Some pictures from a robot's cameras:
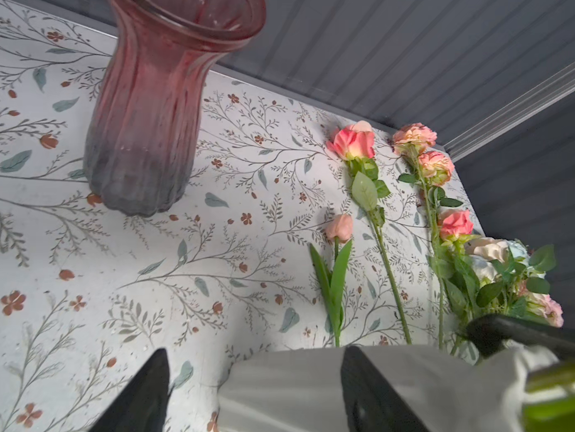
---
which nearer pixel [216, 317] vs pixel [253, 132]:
pixel [216, 317]
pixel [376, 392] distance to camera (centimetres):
7.7
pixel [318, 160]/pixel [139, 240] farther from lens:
pixel [318, 160]
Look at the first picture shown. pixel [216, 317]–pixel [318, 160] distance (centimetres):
29.8
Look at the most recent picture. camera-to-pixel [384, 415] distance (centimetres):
7.1
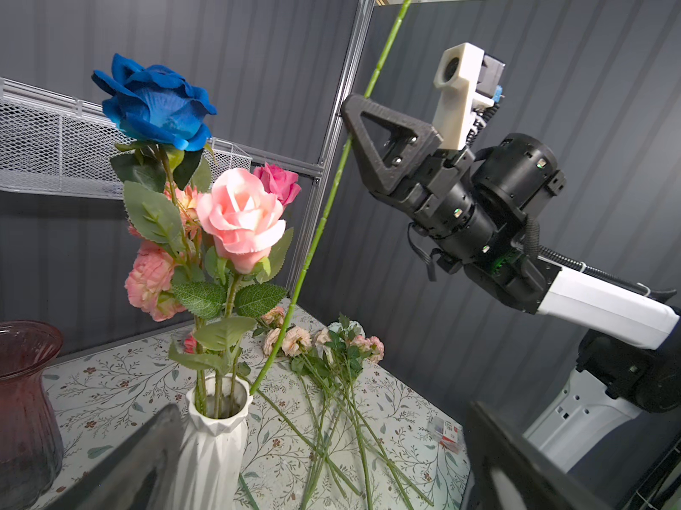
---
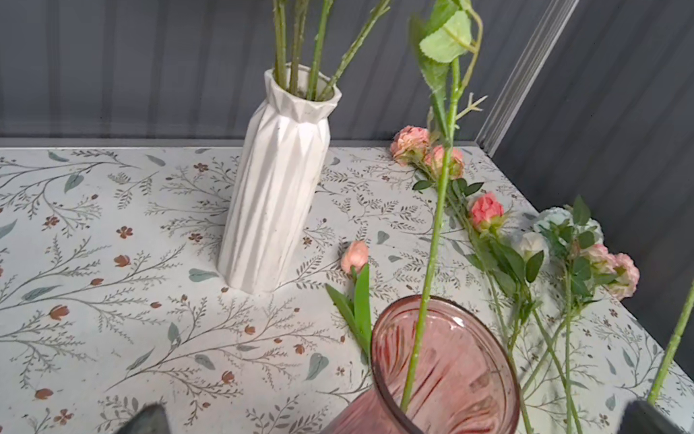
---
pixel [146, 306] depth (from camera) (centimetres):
49.7
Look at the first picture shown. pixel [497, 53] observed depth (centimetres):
57.0
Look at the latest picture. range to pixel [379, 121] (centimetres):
88.0
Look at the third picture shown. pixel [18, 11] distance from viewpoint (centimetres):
52.9
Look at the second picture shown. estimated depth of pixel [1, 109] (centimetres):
36.4
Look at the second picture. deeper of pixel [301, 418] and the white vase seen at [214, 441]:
pixel [301, 418]
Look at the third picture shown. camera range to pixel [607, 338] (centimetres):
67.4
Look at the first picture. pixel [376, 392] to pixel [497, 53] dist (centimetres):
70.3
